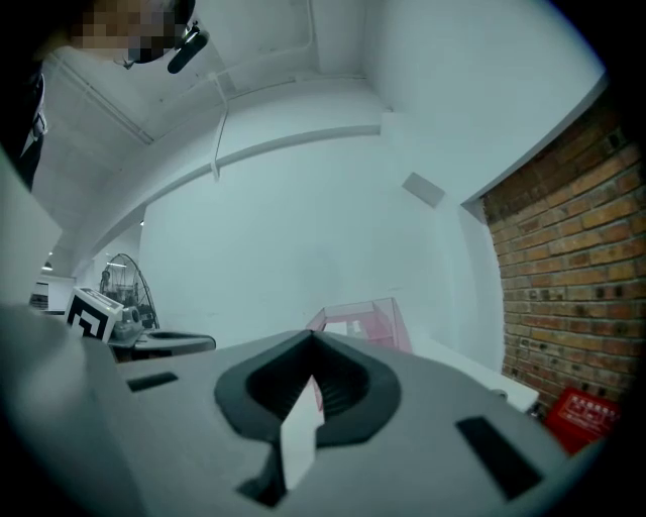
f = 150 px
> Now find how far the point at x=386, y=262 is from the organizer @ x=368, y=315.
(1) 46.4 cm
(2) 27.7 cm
(2)
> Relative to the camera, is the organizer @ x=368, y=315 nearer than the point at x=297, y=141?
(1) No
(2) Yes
(2)
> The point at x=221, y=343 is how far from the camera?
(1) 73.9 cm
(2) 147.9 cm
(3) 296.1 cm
(1)
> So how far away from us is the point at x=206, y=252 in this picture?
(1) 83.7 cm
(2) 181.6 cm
(1)
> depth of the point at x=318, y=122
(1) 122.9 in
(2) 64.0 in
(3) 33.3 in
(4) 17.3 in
(3)
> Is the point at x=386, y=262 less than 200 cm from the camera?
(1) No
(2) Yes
(2)
